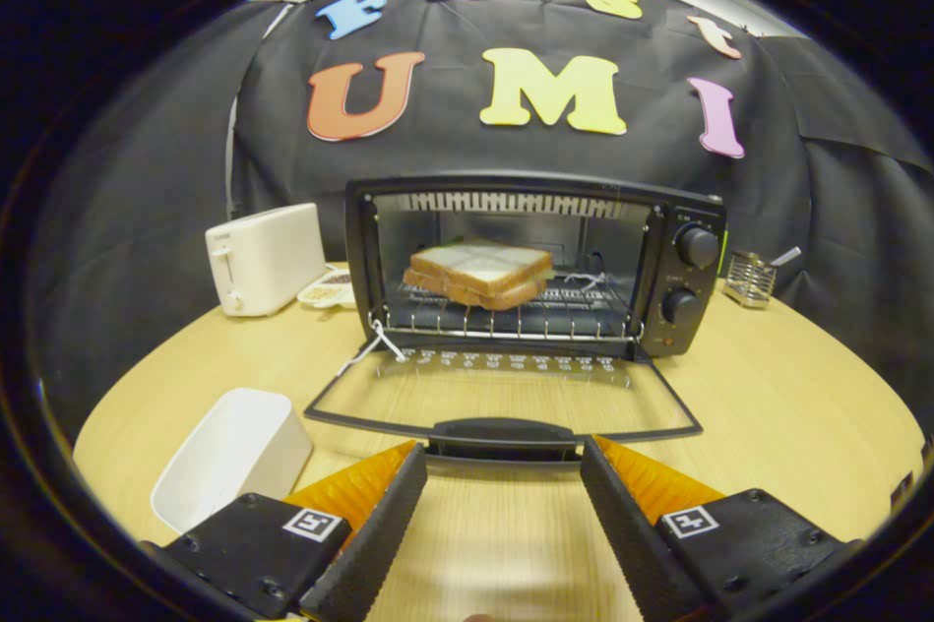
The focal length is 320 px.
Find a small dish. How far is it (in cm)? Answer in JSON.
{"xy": [328, 289], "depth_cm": 44.7}
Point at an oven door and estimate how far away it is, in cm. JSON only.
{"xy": [503, 394], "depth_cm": 25.4}
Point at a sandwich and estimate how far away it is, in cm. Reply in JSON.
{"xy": [478, 273], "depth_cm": 25.6}
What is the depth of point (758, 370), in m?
0.283
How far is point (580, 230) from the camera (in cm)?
41.5
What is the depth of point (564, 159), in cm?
60.9
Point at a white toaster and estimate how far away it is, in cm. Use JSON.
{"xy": [264, 258], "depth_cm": 34.7}
